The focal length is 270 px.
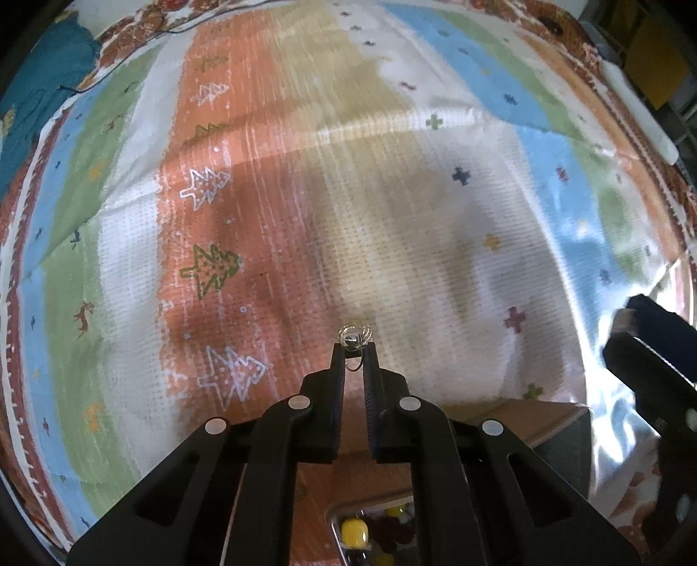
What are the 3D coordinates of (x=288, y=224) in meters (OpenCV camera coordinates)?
(-0.042, -0.041, 0.168)

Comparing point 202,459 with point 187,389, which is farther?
point 187,389

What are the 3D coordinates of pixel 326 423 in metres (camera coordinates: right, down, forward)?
(-0.008, 0.040, 0.072)

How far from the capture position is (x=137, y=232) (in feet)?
0.50

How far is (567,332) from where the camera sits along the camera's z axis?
0.16m

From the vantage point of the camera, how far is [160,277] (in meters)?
0.15

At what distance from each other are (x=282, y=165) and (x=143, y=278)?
5.14 inches

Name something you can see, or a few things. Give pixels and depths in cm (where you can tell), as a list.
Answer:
- striped cloth (261, 244): 16.3 cm
- yellow bead (351, 532)
- small coiled wire earring (354, 335)
- jewelry box (375, 527)

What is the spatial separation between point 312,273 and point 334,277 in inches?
0.52

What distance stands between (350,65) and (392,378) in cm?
28.6

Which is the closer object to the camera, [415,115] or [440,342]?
[440,342]

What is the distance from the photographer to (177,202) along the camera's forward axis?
0.16 m

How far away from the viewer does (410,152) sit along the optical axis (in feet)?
0.60

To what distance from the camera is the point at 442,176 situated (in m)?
0.18

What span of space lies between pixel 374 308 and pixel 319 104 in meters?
0.18

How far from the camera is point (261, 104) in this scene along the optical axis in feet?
0.62

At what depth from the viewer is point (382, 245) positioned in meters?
0.17

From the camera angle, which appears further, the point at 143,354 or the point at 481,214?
the point at 481,214
